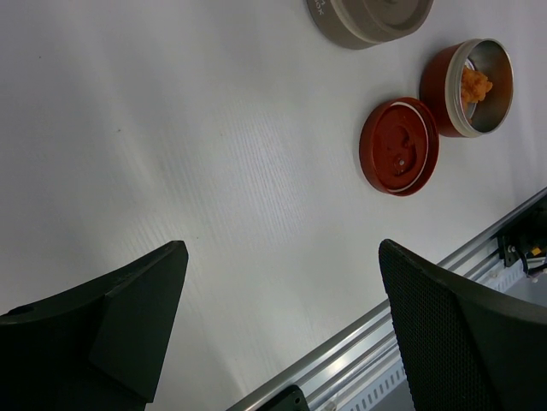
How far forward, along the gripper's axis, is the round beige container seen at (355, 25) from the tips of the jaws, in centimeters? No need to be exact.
25 cm
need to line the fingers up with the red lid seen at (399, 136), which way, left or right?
right
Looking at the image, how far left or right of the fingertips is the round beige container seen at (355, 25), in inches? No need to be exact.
right 3 in
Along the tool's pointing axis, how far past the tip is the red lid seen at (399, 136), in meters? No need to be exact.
0.25 m
